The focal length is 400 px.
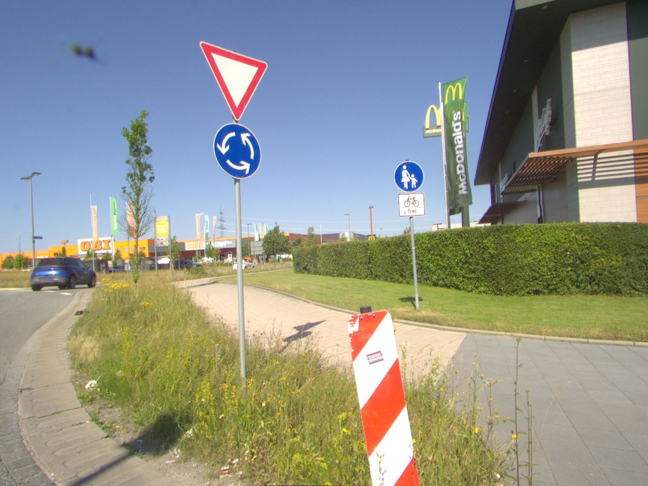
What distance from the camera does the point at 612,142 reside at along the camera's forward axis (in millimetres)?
14036

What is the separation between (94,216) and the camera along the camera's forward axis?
45427 millimetres

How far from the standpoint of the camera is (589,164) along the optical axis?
1425 cm

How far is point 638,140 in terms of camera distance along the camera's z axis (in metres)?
13.9

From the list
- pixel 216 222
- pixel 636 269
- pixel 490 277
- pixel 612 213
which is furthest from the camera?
pixel 216 222

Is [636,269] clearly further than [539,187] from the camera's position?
No

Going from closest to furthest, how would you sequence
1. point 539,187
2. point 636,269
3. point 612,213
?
point 636,269
point 612,213
point 539,187

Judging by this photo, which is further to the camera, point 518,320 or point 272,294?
point 272,294

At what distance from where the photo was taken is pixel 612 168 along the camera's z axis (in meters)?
14.0

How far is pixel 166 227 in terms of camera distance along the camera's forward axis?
2003 inches

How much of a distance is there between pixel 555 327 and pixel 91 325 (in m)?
8.26

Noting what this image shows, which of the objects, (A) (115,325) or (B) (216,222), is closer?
(A) (115,325)

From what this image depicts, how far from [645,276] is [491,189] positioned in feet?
140

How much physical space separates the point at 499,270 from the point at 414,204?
3607 millimetres

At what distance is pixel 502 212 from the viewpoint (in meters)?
35.4

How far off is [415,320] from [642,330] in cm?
322

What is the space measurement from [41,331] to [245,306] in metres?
4.40

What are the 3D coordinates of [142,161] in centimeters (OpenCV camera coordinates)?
(-648, -280, 1385)

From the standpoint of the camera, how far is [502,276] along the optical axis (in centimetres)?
1005

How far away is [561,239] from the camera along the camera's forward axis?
937 cm

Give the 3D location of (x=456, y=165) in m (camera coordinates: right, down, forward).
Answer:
(7.15, -4.05, 22.25)

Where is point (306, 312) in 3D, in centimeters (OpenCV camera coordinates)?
(-40, 147, 878)

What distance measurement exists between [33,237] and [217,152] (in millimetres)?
27354
